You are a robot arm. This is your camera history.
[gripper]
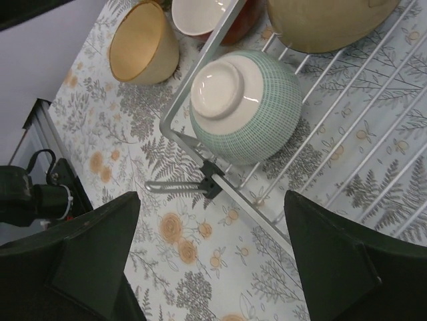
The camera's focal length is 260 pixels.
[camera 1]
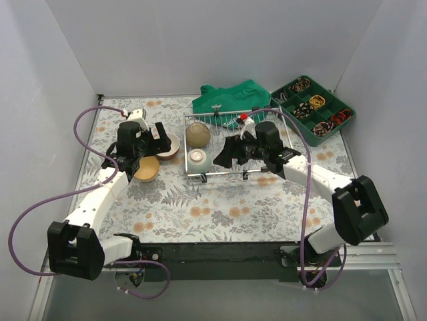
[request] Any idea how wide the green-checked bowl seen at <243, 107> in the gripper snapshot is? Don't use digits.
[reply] Ten centimetres.
